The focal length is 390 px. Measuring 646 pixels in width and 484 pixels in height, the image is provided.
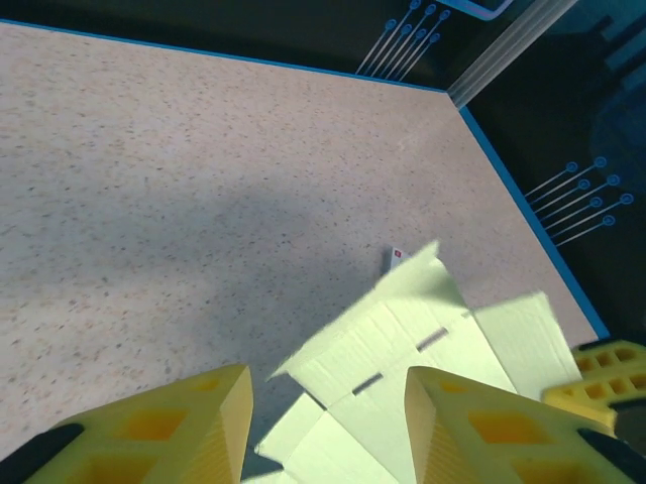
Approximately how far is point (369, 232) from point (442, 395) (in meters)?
0.405

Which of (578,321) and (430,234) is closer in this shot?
(430,234)

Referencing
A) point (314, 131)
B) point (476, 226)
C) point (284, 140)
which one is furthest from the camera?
point (476, 226)

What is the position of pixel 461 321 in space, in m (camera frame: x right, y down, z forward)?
(0.078, 0.045, 0.220)

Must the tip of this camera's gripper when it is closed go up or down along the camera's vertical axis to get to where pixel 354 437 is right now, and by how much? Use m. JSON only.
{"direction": "down", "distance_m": 0.078}

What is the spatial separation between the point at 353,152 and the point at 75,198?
0.338 metres

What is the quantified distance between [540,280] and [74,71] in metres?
0.679

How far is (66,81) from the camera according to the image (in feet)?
1.186

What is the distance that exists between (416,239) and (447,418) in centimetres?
46.2

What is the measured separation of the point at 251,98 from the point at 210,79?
0.052 meters

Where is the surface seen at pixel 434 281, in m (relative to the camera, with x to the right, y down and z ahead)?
(0.057, 0.021, 0.200)

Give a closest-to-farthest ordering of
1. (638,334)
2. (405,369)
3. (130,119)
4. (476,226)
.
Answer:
(405,369) < (638,334) < (130,119) < (476,226)

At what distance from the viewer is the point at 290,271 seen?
1.275 ft

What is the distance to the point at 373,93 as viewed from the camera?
0.638 metres

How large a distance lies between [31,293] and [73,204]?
0.259 ft

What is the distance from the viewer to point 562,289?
651 mm

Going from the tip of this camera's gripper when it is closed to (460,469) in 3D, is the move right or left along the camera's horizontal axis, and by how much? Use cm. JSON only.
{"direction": "right", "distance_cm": 1.9}

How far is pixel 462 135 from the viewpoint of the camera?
733mm

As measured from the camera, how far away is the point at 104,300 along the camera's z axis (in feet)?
0.954

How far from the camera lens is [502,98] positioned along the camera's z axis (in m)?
0.775

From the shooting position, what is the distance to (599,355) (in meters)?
0.248

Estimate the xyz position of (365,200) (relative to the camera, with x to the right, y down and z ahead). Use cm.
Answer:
(5.4, -5.2, 50.0)

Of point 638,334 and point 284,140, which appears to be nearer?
point 638,334

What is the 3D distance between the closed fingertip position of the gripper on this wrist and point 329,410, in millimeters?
132

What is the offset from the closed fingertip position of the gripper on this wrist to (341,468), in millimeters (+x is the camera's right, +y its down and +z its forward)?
(10, 97, 132)

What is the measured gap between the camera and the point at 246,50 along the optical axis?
0.529 m

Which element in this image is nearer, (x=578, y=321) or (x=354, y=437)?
(x=354, y=437)
